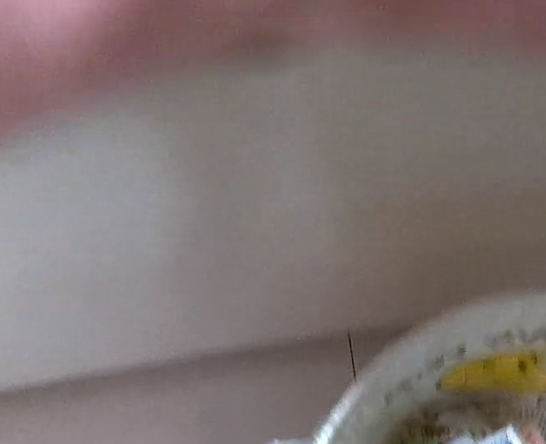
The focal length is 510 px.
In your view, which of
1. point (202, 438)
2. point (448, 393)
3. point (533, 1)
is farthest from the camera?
point (202, 438)

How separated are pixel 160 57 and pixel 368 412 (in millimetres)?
264

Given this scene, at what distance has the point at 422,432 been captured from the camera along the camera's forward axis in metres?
0.444

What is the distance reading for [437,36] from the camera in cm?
6.9

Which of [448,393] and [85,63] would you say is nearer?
[85,63]

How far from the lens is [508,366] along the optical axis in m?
0.335

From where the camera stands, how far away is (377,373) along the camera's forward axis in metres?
0.236

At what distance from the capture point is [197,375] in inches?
21.05

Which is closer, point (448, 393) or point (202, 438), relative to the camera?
point (448, 393)

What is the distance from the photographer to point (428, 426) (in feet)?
1.455

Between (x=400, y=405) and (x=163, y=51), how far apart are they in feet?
1.149

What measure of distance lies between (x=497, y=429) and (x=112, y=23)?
497 millimetres

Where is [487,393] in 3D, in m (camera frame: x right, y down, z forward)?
(0.184, 0.147, 0.393)

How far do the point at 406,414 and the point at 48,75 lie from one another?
1.393 feet

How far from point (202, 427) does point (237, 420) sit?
0.041m

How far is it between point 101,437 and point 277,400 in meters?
0.219

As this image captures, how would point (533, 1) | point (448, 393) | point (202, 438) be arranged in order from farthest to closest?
1. point (202, 438)
2. point (448, 393)
3. point (533, 1)

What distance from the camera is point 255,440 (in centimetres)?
49.7

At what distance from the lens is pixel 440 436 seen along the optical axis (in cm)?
44.1

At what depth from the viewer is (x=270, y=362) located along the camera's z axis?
524 mm

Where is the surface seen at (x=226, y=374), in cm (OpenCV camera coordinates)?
(-5.3, 15.8, 52.8)

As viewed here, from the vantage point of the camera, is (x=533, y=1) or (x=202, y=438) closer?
(x=533, y=1)

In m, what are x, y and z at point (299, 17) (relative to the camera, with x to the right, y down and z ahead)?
(0.002, -0.027, 0.063)
